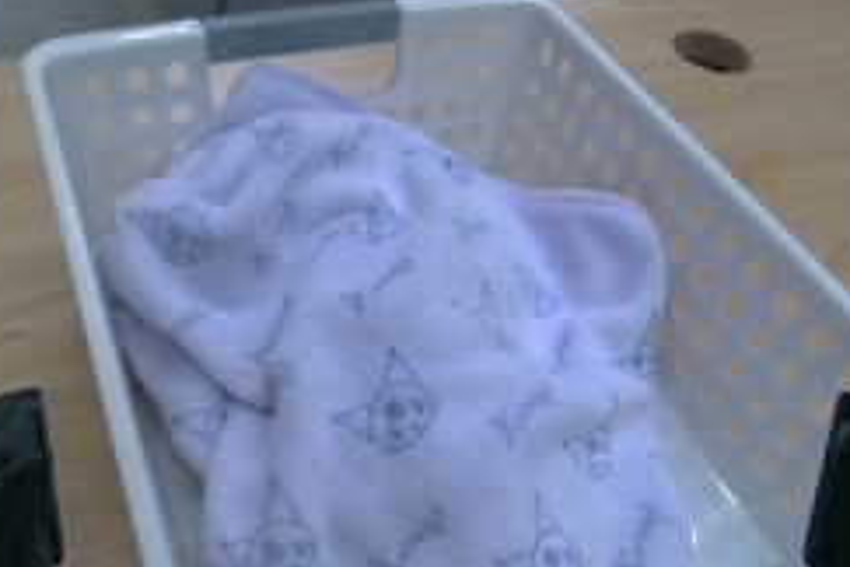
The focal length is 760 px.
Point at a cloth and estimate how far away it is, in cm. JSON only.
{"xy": [386, 309], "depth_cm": 22.4}
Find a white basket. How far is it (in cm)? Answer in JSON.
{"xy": [508, 85], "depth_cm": 33.8}
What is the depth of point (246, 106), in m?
0.269
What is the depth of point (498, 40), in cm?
32.2
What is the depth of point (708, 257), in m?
0.262
